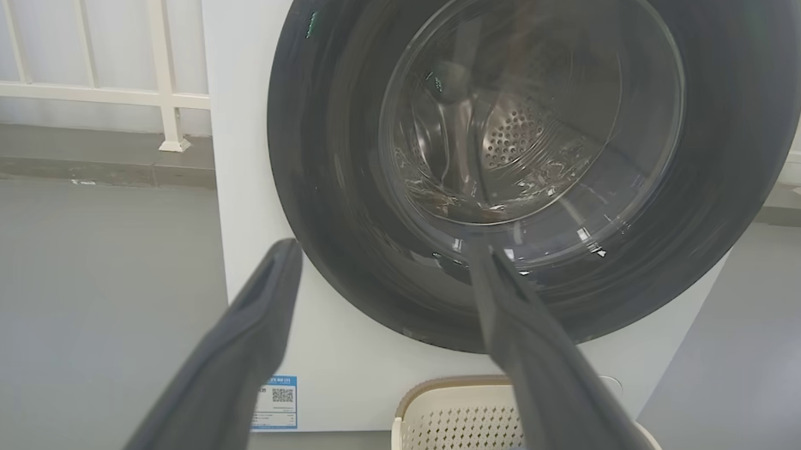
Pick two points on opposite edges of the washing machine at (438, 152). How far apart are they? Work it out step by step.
Physical size ≈ 50.3 cm
Endpoints: (214, 152), (785, 152)
Size in pixels = 785 - 214 = 571 px
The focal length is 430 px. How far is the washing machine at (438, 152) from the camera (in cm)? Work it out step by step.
Distance = focal length · physical size / size in pixels = 430 · 50.3 / 571 = 37.9 cm
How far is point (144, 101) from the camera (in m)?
1.09
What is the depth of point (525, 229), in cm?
47.2
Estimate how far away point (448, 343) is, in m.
0.45
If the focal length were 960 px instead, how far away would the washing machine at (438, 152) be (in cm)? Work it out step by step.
Distance = focal length · physical size / size in pixels = 960 · 50.3 / 571 = 84.6 cm
